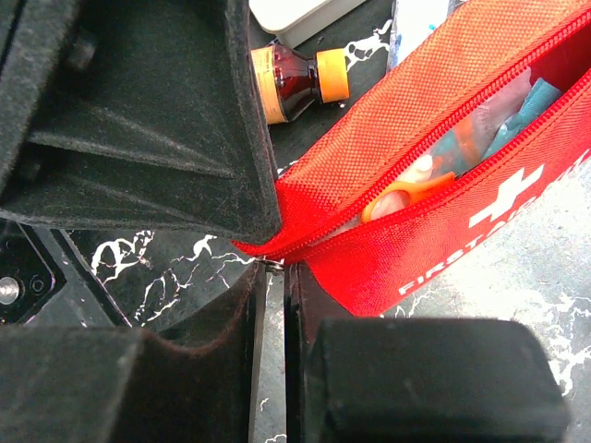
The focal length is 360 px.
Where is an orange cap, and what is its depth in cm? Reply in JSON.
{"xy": [333, 78], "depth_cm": 20.6}
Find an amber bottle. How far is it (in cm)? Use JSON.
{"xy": [292, 80], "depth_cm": 20.5}
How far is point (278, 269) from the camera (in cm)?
13.7
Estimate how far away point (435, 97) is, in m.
0.118
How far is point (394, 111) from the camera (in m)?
0.118
